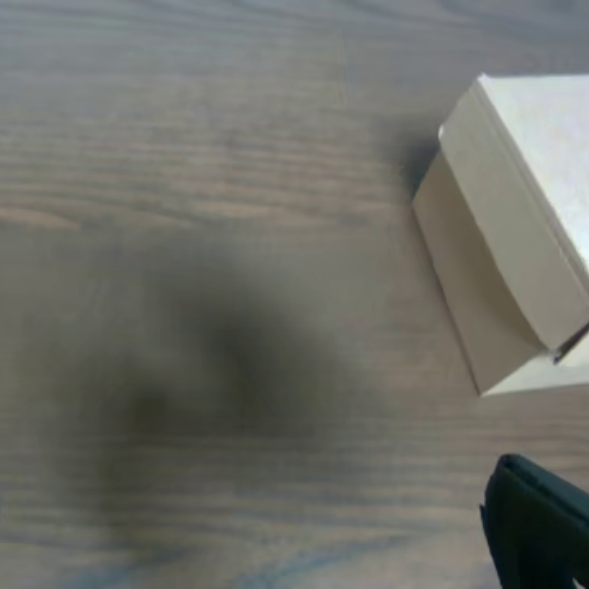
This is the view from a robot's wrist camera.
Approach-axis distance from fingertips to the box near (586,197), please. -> 14.5cm
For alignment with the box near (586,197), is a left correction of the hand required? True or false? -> False
